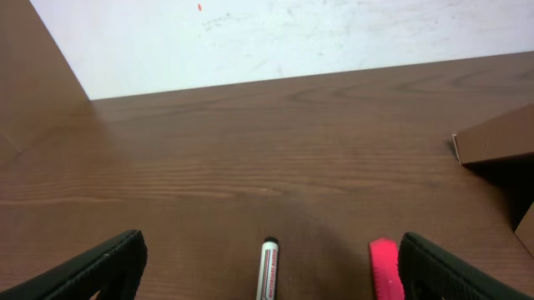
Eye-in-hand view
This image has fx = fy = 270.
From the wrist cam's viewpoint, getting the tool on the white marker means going down.
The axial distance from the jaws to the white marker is 85 millimeters.
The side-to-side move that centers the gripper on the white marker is 3 millimeters to the left.
